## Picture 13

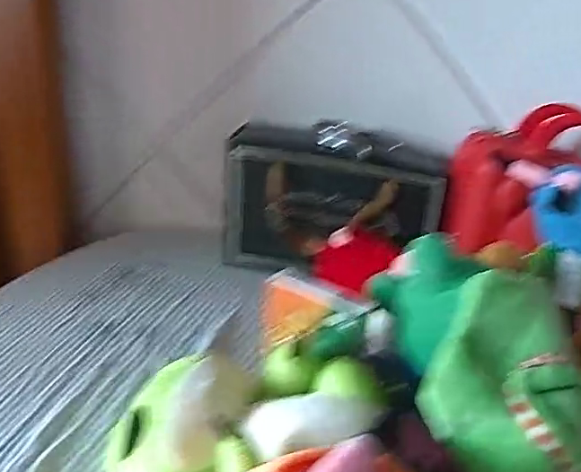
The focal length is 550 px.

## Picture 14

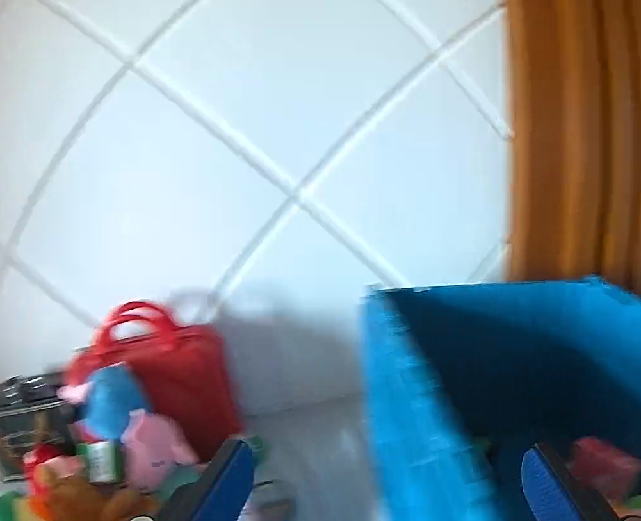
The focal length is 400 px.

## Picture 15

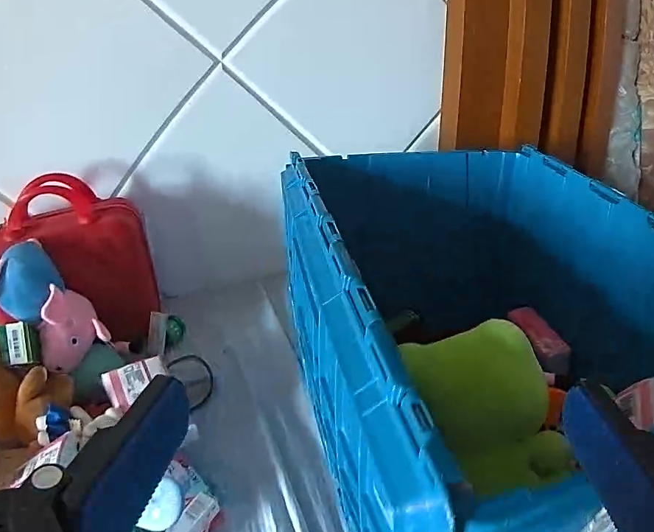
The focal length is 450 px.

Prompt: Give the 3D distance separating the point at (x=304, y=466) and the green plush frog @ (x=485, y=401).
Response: 298 mm

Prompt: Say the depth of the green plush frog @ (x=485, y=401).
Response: 292 mm

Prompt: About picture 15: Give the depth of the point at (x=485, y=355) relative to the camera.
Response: 305 mm

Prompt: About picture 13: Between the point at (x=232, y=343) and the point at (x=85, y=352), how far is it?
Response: 159 mm

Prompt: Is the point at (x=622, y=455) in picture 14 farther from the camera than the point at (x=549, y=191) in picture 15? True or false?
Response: false

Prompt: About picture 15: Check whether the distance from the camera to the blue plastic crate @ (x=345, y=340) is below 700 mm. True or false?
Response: true

